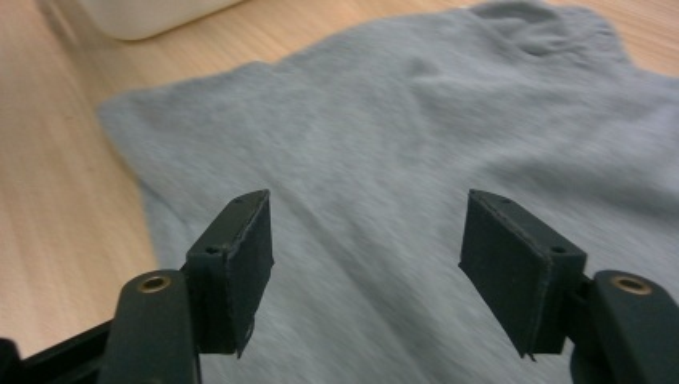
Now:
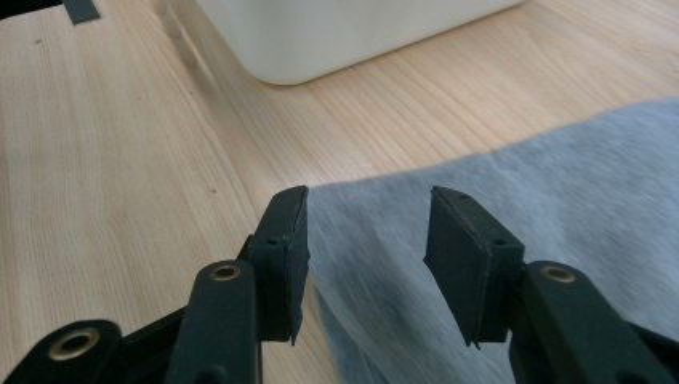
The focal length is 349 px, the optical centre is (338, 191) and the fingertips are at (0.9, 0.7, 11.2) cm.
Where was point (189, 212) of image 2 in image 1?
[50, 134]
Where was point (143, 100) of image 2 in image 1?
[15, 60]
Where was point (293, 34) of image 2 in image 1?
out of view
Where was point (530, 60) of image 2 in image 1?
[338, 3]
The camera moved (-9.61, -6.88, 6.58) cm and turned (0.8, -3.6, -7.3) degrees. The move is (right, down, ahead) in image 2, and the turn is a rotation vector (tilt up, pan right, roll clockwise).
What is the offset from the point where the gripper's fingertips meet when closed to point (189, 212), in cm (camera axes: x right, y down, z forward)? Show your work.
Match in image 1: (50, 134)
Lens distortion: small
Corrected for the turn = (50, 134) rotated by (-0.8, 3.6, 7.3) degrees = (94, 109)
Parallax in y = 109 - 212 = -103 px
Pixels from centre = 109 - 191 = -82 px
Depth = (focal length * move down - pixels from centre * move ahead) / parallax = (349 * (-6.88) - (-82) * 6.58) / (-103) = (-2401.12 - (-539.56)) / (-103) = -1861.56 / (-103) = 18.1 cm
Right of the camera = (x - centre x) * depth / focal length = (189 - 338) * 18.1 / 349 = -7.7 cm
Down from the camera = (y - centre y) * depth / focal length = (212 - 191) * 18.1 / 349 = 1.1 cm
Offset = (right, down, depth) - fingertips = (-7.7, 1.1, 18.1) - (0.9, 0.7, 11.2) = (-8.6, 0.4, 6.9) cm
Between the fingers? no
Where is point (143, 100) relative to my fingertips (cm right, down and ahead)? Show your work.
Match in image 1: (15, 60)
Lens distortion: small
Corrected for the turn = (15, 60) rotated by (-0.8, 3.6, 7.3) degrees = (73, 36)
Parallax in x = 73 - 143 = -70 px
Pixels from centre = 73 - 338 = -265 px
Depth = (focal length * move right - pixels from centre * move ahead) / parallax = (349 * (-9.61) - (-265) * 6.58) / (-70) = (-3353.89 - (-1743.7)) / (-70) = -1610.19 / (-70) = 23.0 cm
Right of the camera ≈ -13.0 cm
Down from the camera ≈ -6.1 cm
Offset = (right, down, depth) - fingertips = (-13.0, -6.1, 23.0) - (0.9, 0.7, 11.2) = (-13.9, -6.8, 11.8) cm
Between the fingers? no
